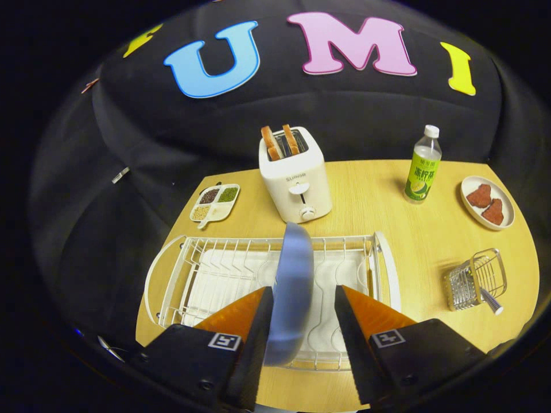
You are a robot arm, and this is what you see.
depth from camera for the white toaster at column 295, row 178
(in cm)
About 32.0 centimeters.
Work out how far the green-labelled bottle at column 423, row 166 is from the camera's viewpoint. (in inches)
Depth: 11.0 inches.
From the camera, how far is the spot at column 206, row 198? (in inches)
Roughly 22.8 inches from the viewpoint.
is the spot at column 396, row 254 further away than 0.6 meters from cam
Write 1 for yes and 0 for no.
0
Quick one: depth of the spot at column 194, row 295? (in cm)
34.7 centimeters or so.
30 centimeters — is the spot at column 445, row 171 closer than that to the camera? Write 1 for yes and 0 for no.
0
